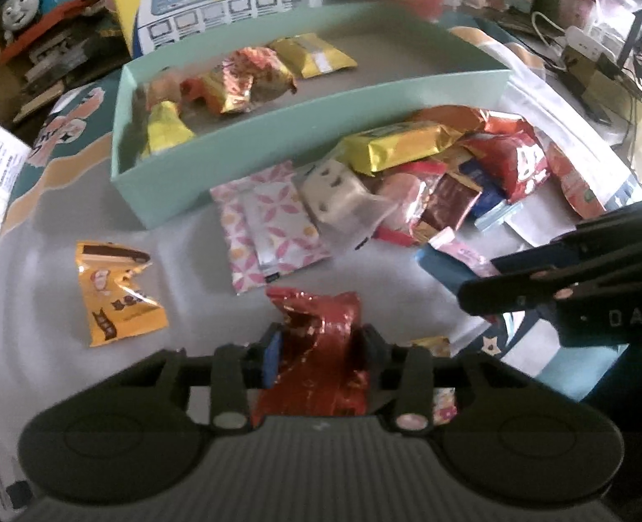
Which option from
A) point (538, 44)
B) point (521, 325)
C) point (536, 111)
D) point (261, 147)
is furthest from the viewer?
point (538, 44)

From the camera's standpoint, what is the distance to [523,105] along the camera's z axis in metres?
0.296

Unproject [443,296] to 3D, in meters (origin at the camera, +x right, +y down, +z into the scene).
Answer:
(0.078, 0.022, 0.184)

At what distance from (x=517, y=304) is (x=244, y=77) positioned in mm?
264

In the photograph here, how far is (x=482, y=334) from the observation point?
0.559 feet

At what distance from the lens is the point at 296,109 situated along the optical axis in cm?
19.0

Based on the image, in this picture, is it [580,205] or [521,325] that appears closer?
[521,325]

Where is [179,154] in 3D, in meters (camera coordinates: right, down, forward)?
(-0.090, -0.068, 0.175)

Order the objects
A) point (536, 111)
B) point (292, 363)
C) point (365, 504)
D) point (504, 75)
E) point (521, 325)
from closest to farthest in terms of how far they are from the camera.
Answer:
point (365, 504), point (292, 363), point (521, 325), point (504, 75), point (536, 111)

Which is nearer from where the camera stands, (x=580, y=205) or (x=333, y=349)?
(x=333, y=349)

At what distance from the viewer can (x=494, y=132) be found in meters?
0.213

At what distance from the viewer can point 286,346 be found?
14.4 centimetres

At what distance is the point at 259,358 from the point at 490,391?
73mm

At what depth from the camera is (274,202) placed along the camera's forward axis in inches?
8.09

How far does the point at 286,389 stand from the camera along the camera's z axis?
0.437ft

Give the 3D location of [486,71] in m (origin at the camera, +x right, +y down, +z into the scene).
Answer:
(0.161, -0.183, 0.228)

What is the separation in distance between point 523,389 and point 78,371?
0.808 feet

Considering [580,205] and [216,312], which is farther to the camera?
[580,205]

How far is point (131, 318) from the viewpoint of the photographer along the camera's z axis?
0.170 meters

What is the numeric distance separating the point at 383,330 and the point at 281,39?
1.243 ft

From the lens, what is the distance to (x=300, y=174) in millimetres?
228

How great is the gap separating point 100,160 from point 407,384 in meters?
0.346

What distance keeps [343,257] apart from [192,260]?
10.2 cm
